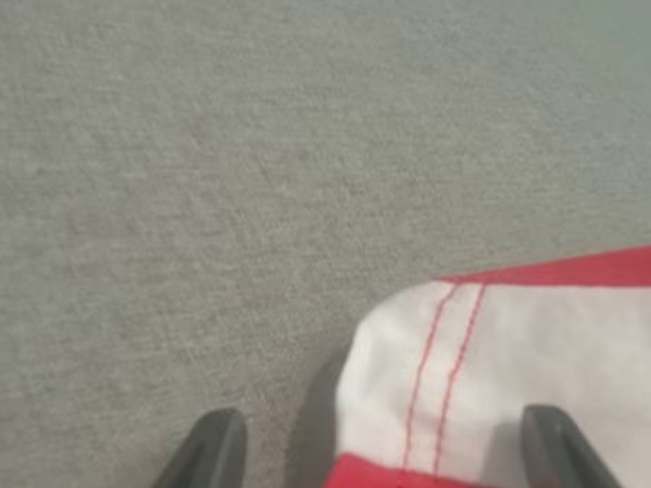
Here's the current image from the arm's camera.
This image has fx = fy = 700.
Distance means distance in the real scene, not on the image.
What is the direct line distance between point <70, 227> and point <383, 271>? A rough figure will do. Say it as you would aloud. seven centimetres
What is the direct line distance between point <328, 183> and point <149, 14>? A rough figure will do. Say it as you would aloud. six centimetres
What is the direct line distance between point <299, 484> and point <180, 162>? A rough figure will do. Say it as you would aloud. seven centimetres
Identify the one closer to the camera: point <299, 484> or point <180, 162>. point <299, 484>
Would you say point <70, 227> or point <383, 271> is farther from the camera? point <383, 271>
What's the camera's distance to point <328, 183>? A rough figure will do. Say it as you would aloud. seventeen centimetres
